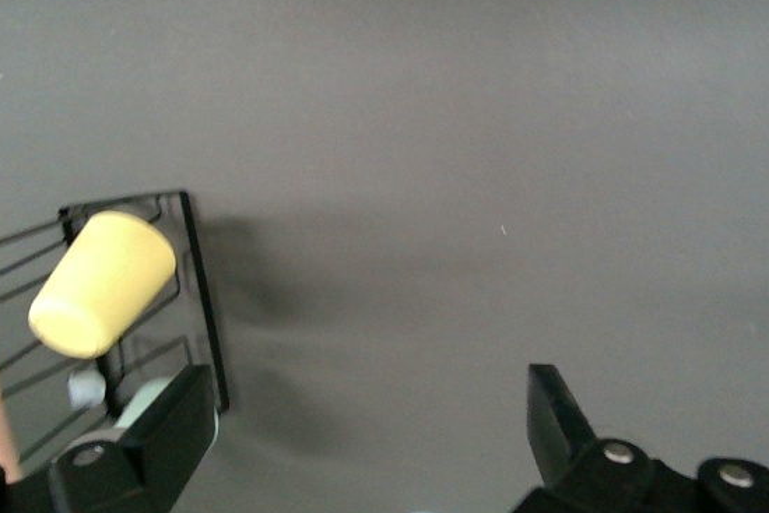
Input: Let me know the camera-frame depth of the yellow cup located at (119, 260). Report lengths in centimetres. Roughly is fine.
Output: 40 centimetres
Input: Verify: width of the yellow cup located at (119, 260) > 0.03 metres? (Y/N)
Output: Y
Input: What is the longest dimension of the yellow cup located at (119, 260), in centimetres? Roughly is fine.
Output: 11 centimetres
